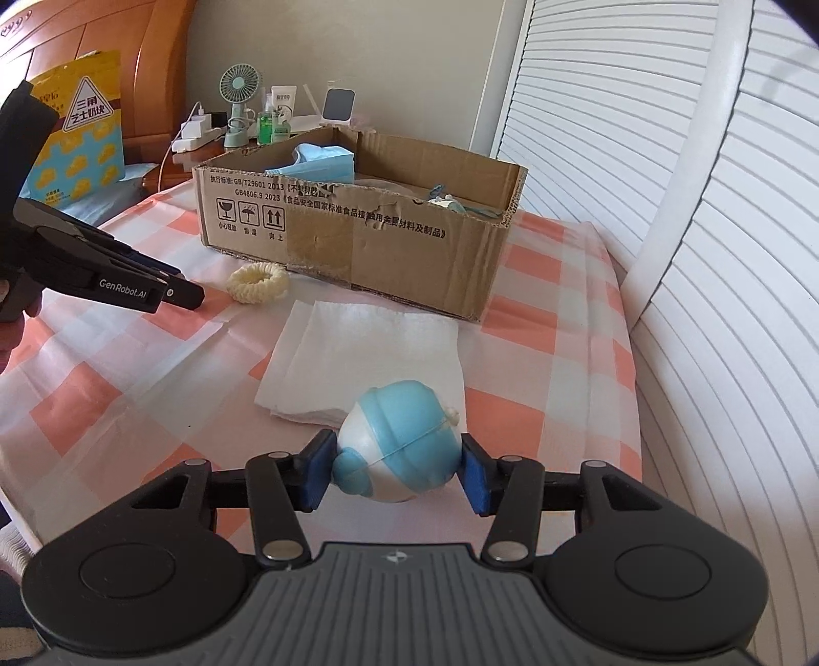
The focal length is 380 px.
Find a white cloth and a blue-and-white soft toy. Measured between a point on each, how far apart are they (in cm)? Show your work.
White cloth: pixel (333, 352), depth ≈ 22.5 cm
Blue-and-white soft toy: pixel (399, 442), depth ≈ 11.1 cm
Gap in the image plane ≈ 4.6 cm
Depth gap = 22.5 - 11.1 = 11.4 cm
Total distance = √(gap in the image plane² + depth gap²) = √(4.6² + 11.4²) = 12.3 cm
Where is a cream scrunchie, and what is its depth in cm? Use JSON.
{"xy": [257, 283], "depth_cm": 27.4}
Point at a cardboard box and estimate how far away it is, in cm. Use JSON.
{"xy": [396, 246], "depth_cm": 24.8}
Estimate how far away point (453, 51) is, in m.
0.790
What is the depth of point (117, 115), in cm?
52.7
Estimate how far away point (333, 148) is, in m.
0.335
